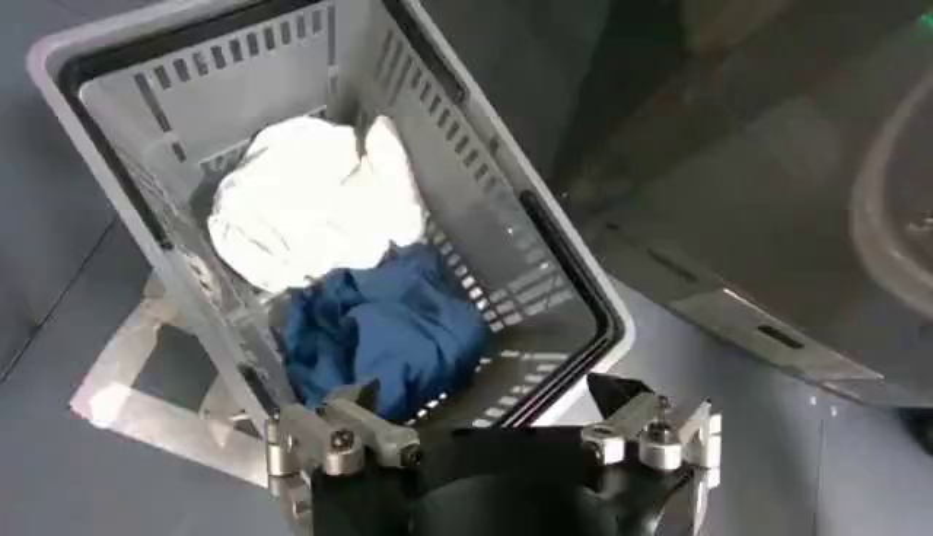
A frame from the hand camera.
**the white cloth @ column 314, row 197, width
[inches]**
8.4 in

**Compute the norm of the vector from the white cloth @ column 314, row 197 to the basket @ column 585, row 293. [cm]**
30.1 cm

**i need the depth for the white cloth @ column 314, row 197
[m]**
0.518 m

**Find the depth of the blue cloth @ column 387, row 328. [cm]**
46.2 cm

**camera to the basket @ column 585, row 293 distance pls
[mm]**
438 mm

